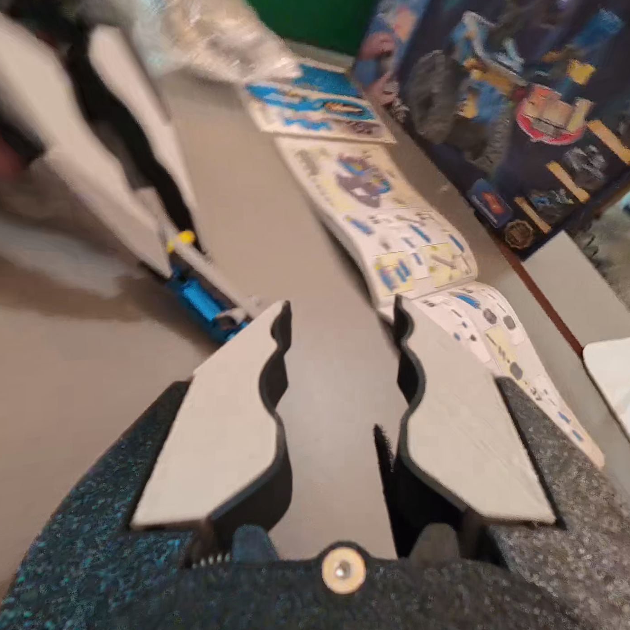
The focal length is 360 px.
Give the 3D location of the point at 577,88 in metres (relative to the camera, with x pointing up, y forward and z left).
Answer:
(0.188, 0.299, -0.221)

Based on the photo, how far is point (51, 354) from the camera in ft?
0.581

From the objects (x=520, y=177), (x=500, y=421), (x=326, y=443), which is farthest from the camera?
(x=520, y=177)

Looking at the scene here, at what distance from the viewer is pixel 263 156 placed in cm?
31.6

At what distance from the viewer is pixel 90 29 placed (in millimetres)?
176

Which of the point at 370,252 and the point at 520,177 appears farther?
the point at 520,177

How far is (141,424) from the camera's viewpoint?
82mm

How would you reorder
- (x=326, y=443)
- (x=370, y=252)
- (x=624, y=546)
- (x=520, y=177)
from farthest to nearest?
(x=520, y=177) > (x=370, y=252) > (x=326, y=443) > (x=624, y=546)

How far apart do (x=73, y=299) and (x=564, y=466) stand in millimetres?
216

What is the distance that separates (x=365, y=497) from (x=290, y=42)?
497mm

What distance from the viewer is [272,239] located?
0.882 ft

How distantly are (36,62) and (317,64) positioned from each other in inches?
14.91

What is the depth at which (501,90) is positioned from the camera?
13.65 inches

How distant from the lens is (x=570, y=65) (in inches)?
11.70

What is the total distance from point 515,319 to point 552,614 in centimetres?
30.0

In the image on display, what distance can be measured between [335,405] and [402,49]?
409 millimetres

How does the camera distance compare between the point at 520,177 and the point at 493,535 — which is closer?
the point at 493,535

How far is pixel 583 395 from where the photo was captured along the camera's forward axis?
0.992ft

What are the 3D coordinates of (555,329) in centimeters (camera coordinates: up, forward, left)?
(-1.6, 34.2, -24.2)

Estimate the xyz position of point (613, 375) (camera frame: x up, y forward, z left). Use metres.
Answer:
(-0.061, 0.331, -0.298)

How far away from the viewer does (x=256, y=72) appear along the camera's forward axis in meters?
0.326

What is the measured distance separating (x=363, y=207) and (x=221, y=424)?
271mm

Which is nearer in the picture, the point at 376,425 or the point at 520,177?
the point at 376,425
